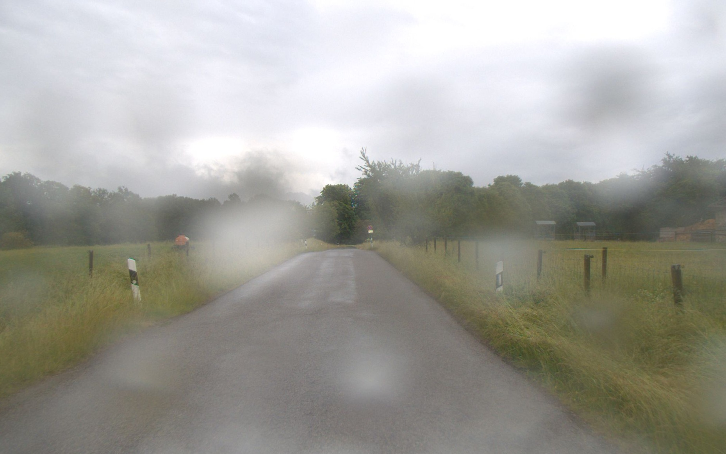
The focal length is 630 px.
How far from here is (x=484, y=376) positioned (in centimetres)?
684

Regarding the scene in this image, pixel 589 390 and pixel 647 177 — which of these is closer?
pixel 589 390

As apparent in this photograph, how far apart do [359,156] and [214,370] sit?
50.3 metres

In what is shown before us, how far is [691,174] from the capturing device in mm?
67244

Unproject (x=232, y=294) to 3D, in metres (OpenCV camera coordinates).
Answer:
(-3.16, 1.56, 15.26)

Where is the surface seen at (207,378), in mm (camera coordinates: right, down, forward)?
(-1625, 1507, 6601)

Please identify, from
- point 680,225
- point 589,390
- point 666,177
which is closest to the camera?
point 589,390

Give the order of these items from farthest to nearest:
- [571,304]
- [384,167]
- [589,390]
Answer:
[384,167], [571,304], [589,390]

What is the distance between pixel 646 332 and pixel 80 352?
6885 mm

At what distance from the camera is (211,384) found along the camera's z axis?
642 centimetres

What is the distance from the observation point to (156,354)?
8.05m

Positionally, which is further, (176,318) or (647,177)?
(647,177)

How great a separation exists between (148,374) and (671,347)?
18.8 feet

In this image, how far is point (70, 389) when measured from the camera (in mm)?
6897

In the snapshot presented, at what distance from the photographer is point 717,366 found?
19.6ft

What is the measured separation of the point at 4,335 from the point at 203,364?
221 cm

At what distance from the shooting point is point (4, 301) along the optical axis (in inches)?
407

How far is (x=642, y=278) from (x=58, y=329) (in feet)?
47.3

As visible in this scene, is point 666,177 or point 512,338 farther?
point 666,177

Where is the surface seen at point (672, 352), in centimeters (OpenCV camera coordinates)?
(326, 126, 662)

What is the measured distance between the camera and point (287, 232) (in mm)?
58661

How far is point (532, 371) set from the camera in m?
7.34

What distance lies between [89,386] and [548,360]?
4.98 m
